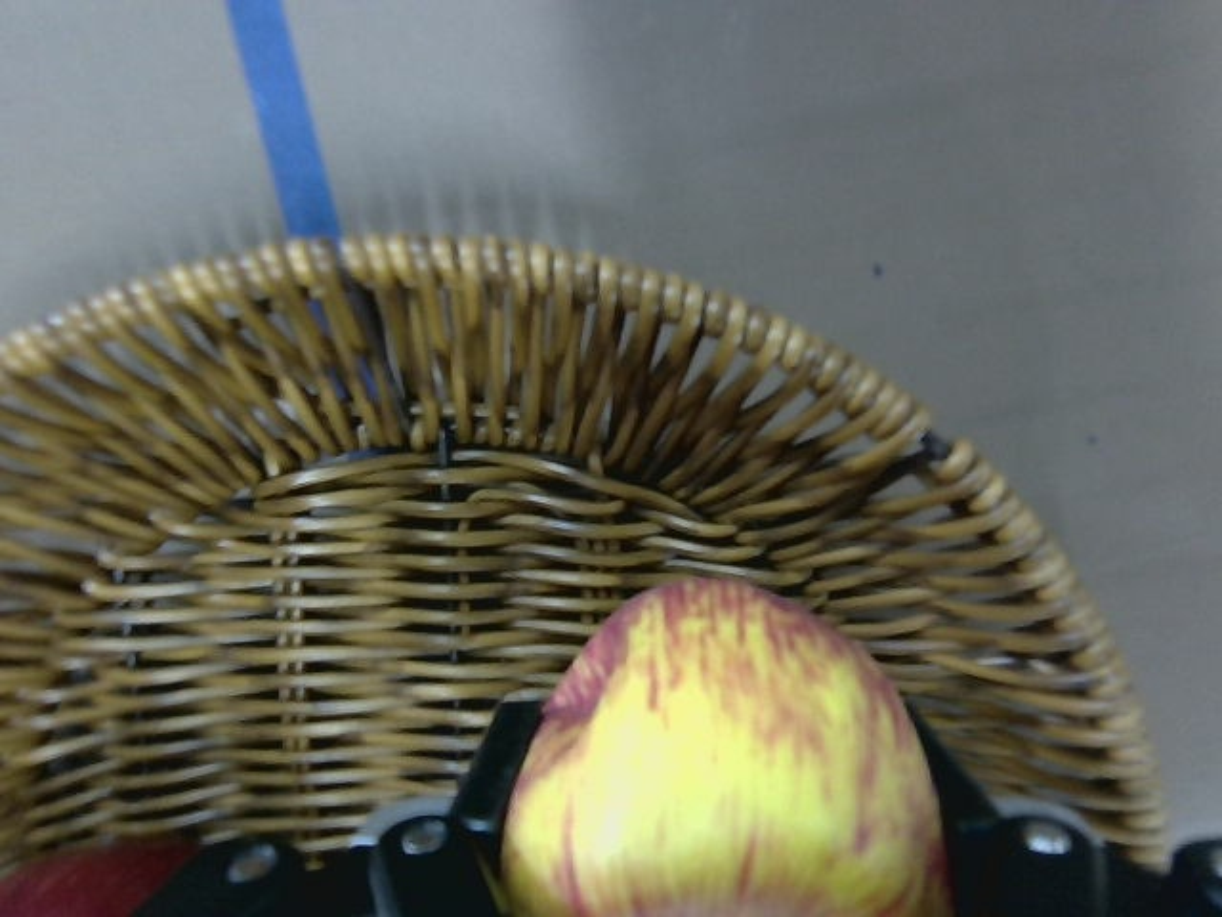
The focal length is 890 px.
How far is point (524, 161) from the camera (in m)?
0.161
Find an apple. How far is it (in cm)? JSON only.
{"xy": [728, 765], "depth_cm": 9.9}
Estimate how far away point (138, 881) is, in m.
0.149
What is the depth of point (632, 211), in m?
0.163
